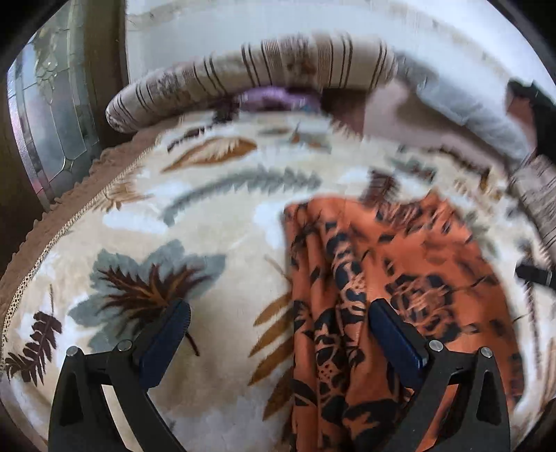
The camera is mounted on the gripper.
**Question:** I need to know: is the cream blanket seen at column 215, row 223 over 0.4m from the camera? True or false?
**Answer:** False.

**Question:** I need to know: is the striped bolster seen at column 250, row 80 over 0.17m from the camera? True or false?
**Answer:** True.

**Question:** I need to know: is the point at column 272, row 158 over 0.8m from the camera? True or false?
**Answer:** False.

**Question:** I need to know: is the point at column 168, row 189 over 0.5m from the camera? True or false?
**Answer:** False.

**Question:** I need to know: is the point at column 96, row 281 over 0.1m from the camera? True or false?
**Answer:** True.

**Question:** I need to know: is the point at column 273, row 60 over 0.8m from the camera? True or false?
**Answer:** False.

